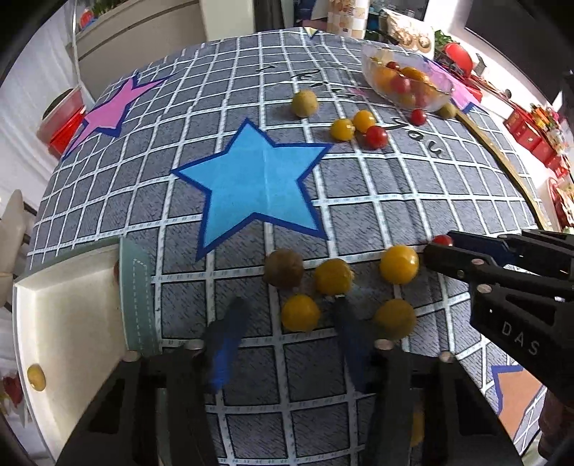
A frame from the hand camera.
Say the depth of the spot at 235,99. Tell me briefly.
In this image, the depth of the spot at 235,99 is roughly 0.201 meters.
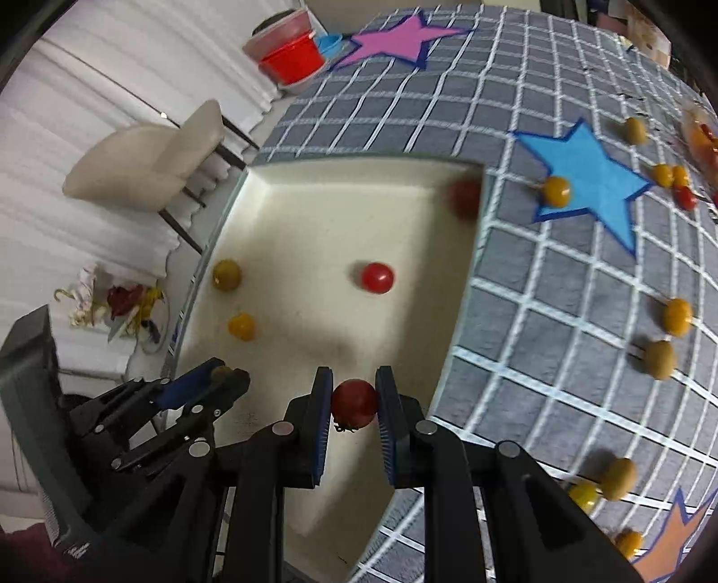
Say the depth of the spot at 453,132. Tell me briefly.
In this image, the depth of the spot at 453,132 is roughly 0.184 meters.
